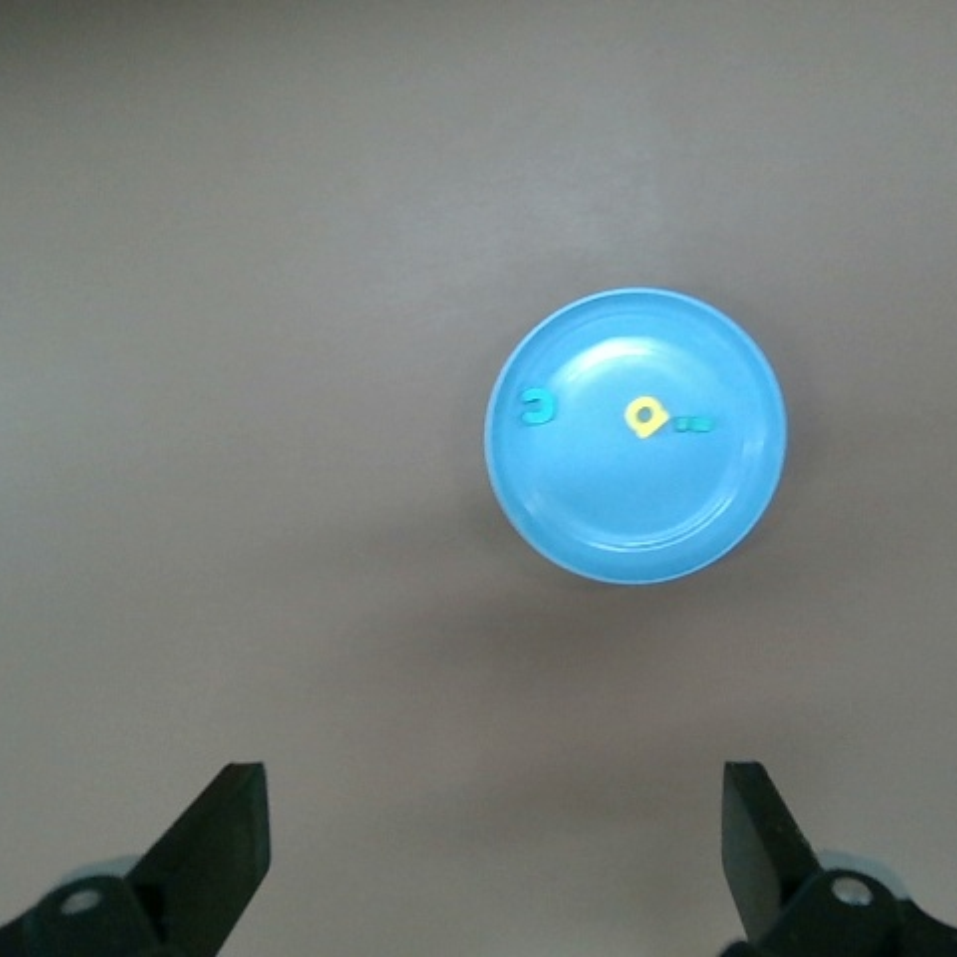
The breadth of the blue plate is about 196 mm.
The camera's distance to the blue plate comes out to 529 mm.
